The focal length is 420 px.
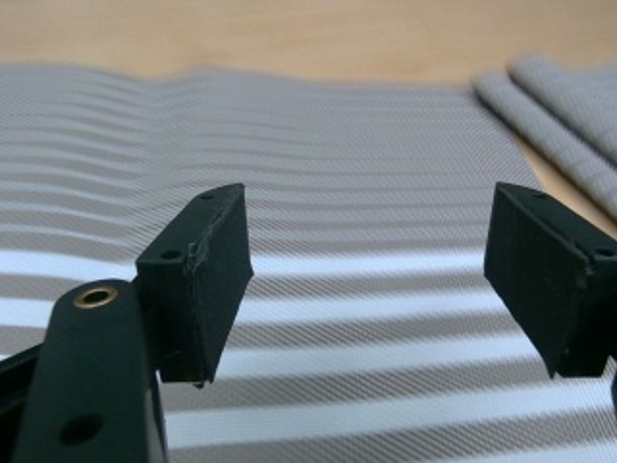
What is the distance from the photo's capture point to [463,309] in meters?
0.208

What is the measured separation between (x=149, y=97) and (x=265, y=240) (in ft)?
0.532

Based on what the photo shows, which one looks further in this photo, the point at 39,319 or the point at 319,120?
the point at 319,120

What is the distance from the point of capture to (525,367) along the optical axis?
0.189 meters

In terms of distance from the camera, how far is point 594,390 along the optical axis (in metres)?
0.181

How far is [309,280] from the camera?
218 mm

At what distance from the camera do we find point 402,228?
24.2 cm

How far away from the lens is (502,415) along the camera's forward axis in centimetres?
17.5

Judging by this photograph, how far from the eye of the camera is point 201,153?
27.7 cm

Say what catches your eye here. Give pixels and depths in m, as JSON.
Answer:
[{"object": "placemat", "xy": [322, 145], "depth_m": 0.289}]

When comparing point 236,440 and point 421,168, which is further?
point 421,168

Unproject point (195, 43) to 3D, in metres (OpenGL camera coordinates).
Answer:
(-0.098, 0.165, -0.376)

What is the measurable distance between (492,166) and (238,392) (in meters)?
0.216

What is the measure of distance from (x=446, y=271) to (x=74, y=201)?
0.211 m

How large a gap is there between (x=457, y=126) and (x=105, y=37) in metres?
0.306

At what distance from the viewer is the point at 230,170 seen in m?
0.267

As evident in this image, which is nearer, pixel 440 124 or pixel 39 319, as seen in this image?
pixel 39 319

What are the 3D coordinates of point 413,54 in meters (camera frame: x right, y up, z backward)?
(0.098, 0.164, -0.380)
